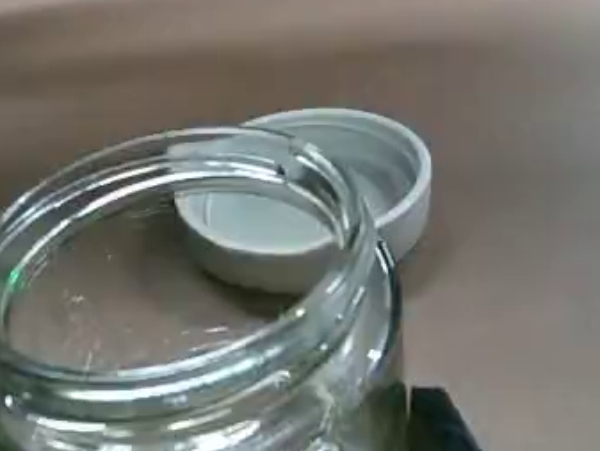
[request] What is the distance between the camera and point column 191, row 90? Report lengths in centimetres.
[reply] ~34.3 centimetres
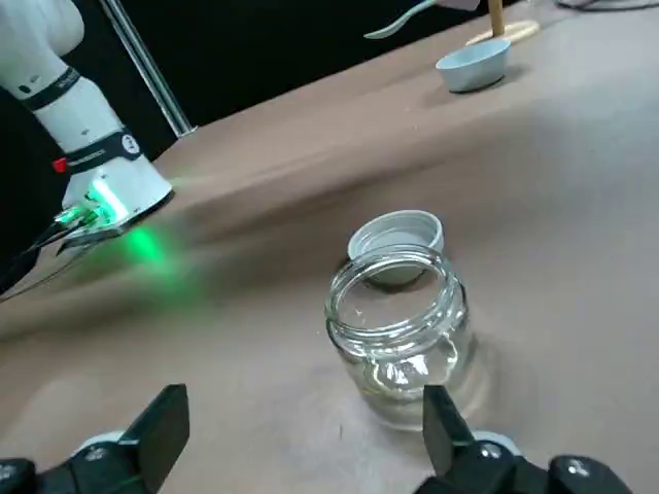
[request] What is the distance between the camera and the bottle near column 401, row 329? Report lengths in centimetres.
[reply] ~23.5 centimetres
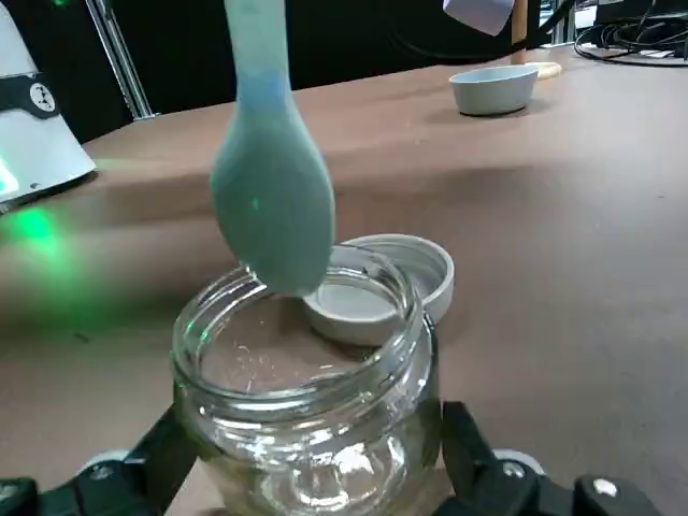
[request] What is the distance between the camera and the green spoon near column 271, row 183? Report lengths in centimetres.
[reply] ~15.0 centimetres
